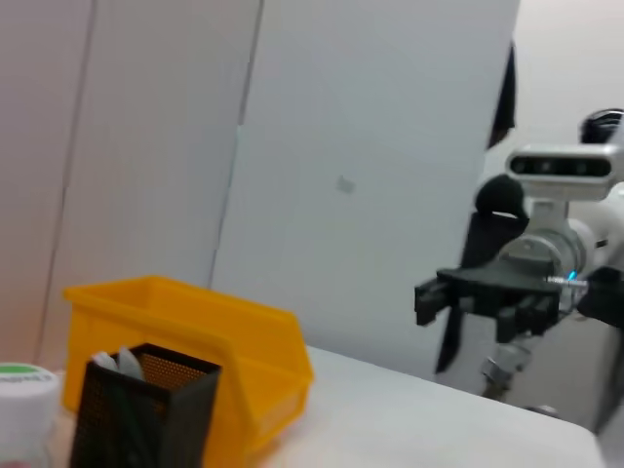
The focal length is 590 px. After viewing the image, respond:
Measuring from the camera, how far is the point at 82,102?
24.06 inches

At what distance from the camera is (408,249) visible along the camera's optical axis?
3.122 feet

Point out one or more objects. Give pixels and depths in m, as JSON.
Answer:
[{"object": "bottle", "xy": [19, 410], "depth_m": 0.197}]

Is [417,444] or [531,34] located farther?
[531,34]

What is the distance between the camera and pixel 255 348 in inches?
24.90

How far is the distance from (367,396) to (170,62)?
49.5 cm

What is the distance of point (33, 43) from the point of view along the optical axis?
0.535 meters

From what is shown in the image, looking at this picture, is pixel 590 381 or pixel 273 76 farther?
pixel 590 381

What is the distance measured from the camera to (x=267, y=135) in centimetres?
97.6

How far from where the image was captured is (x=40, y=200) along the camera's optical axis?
0.589 metres

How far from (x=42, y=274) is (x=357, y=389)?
0.418 m

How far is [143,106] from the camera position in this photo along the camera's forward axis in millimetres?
713

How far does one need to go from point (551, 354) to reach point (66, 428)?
2.261m

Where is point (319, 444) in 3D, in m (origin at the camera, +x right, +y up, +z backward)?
(0.014, -0.213, -0.613)

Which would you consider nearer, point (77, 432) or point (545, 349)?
point (77, 432)

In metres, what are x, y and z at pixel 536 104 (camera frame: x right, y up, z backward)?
(0.951, 0.545, -2.469)

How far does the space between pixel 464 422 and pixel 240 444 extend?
1.172 ft

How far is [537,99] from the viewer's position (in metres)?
2.466
